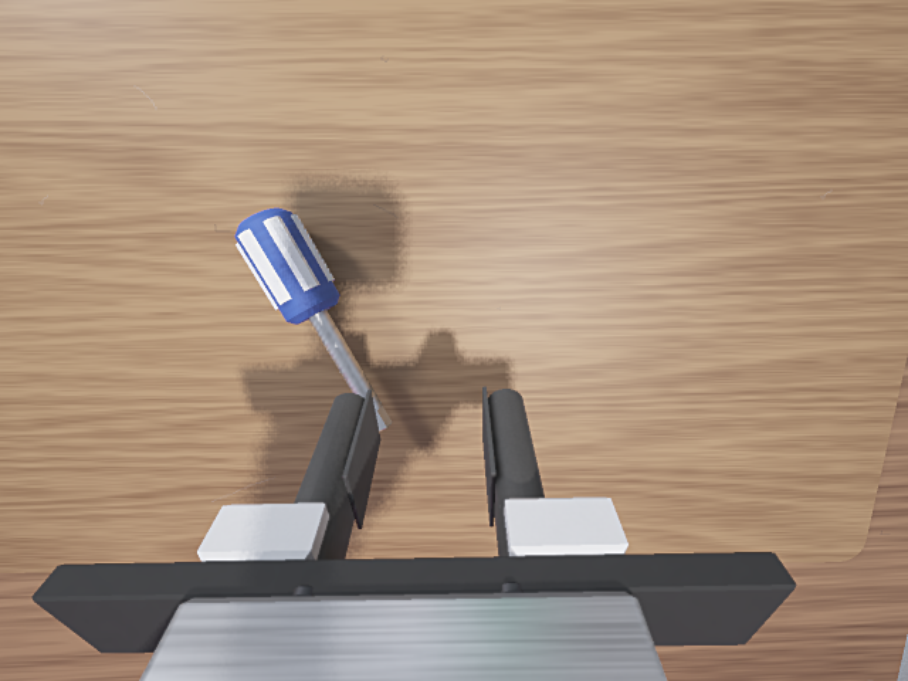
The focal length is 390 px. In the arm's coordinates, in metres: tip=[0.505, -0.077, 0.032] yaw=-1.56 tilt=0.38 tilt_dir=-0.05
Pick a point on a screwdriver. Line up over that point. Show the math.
Screwdriver: pixel (301, 287)
Where the gripper would land: (438, 351)
Offset right in the picture ≈ -0.055 m
Offset up in the picture ≈ 0.035 m
Picture right, in the arm's axes = (cos(yaw), sin(yaw)) = (cos(-1.56), sin(-1.56)) = (0.011, -1.000)
Picture up, in the arm's axes = (-sin(yaw), cos(yaw)) = (1.000, 0.011)
Move = offset right × picture right + offset up × picture up = -0.055 × (0.011, -1.000) + 0.035 × (1.000, 0.011) = (0.034, 0.055) m
New position = tip + move = (0.505, -0.077) + (0.034, 0.055) = (0.539, -0.022) m
Length of the move = √(0.034² + 0.055²) = 0.065 m
Lined up already (within 0.02 m)? 0.065 ≥ 0.02, so no
